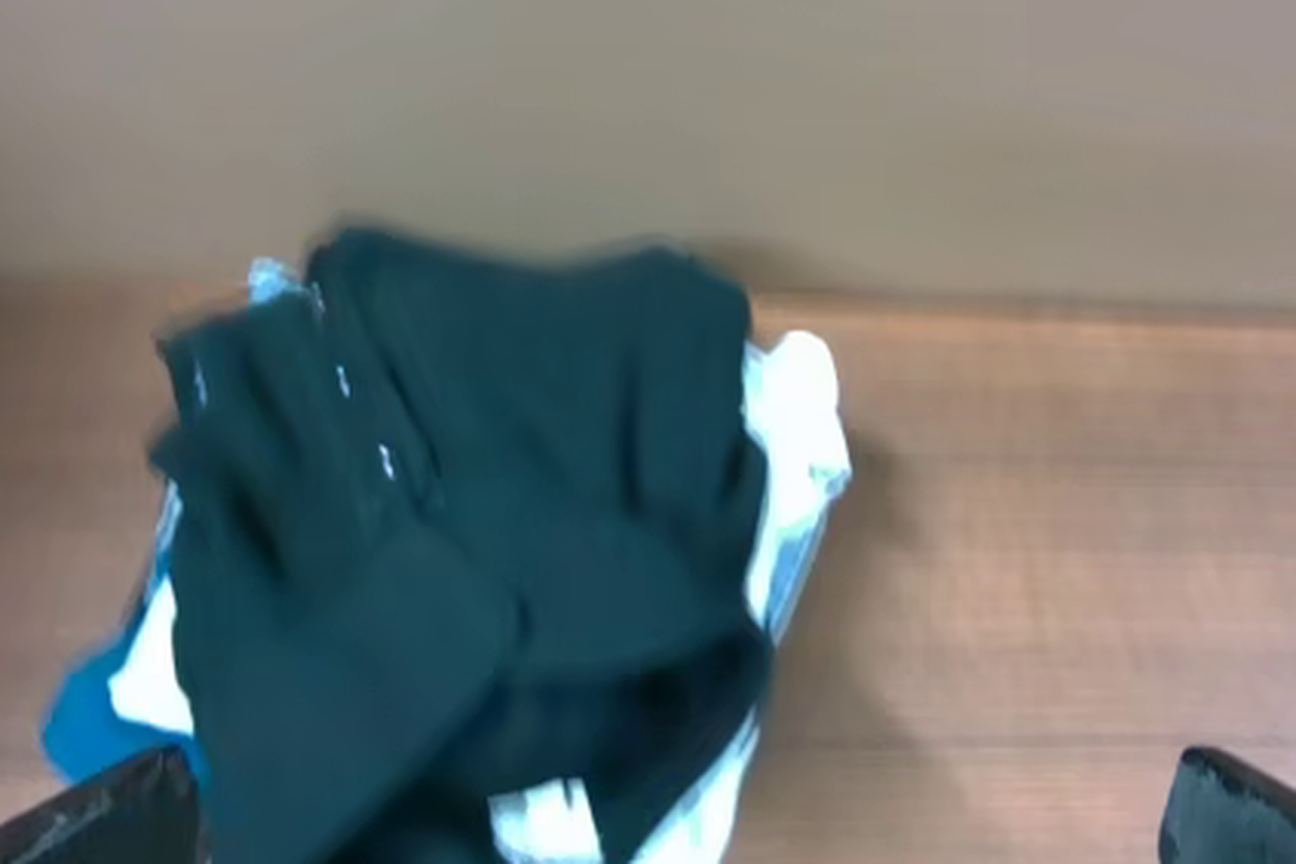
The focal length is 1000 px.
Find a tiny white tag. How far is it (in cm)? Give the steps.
Pixel: (543, 819)
Edges: (497, 848), (592, 821)
Span in pixels = sqrt((592 - 497)^2 + (848 - 821)^2) = 99 px
True span: about 2.9 cm
Distance from the camera = focal length * true span / span in pixels = 1000 * 2.9 / 99 = 29.3 cm
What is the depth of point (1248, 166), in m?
0.430
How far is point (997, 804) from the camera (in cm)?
41.8
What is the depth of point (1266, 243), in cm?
47.4
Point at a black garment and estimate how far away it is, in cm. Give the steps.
Pixel: (461, 458)
Edges: (179, 629), (743, 579)
Span in pixels = sqrt((743 - 179)^2 + (629 - 579)^2) = 566 px
True span: about 17.4 cm
Distance from the camera = focal length * true span / span in pixels = 1000 * 17.4 / 566 = 30.7 cm
